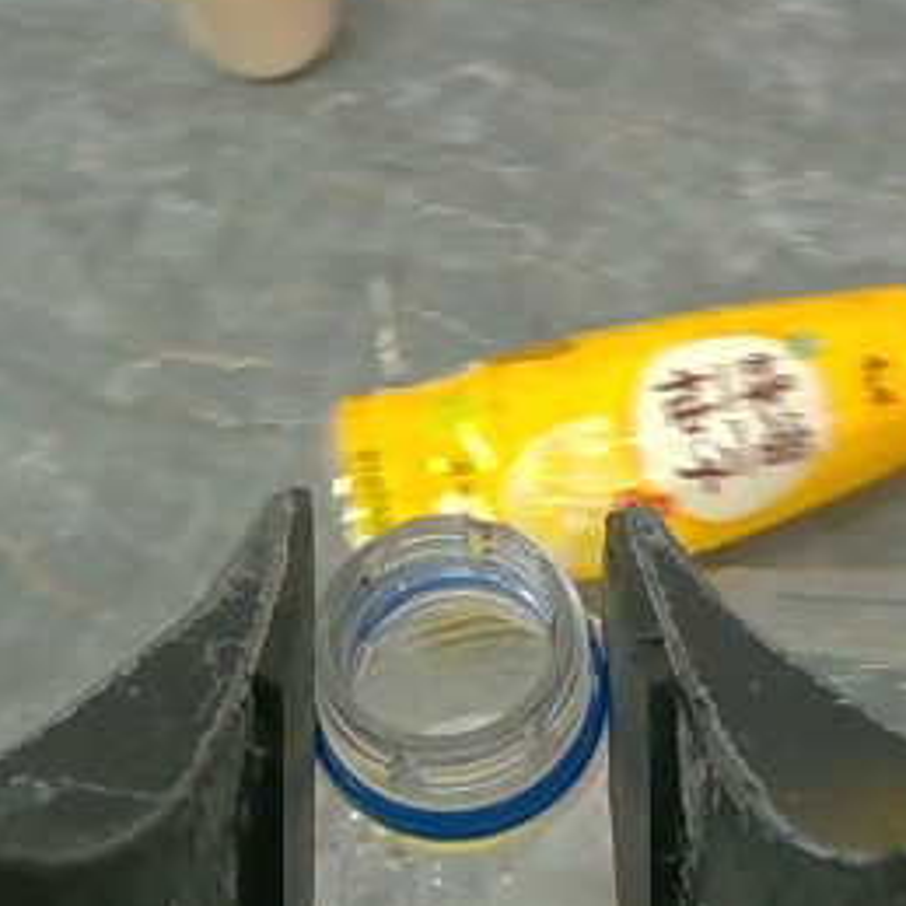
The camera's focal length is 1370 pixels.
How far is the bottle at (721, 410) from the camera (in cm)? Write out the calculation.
Actual size ≈ 6.3 cm
Edge pixels: (699, 311), (750, 532)
Apparent size = sqrt((750 - 699)^2 + (532 - 311)^2) = 227 px
Distance from the camera = focal length * actual size / apparent size = 1370 * 6.3 / 227 = 38.0 cm
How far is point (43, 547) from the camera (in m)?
0.459
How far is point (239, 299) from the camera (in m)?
0.491
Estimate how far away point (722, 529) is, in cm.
37.8
